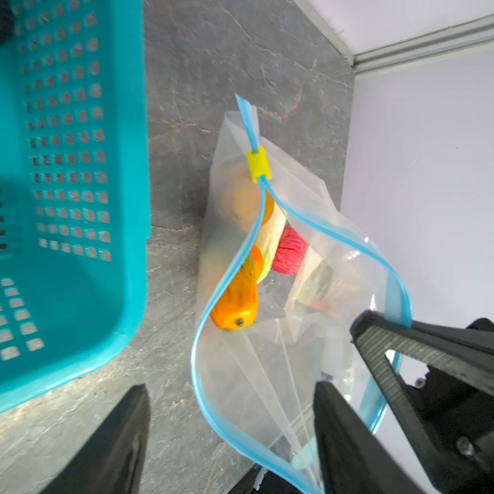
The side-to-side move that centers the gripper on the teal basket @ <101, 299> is 72 mm to the left.
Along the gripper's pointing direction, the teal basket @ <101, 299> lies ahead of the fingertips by 72 mm.
